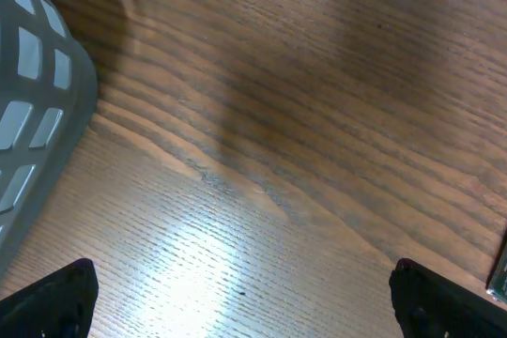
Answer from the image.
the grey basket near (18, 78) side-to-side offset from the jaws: left 0.088 m
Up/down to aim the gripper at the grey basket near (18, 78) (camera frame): up
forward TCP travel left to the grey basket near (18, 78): 0.053 m
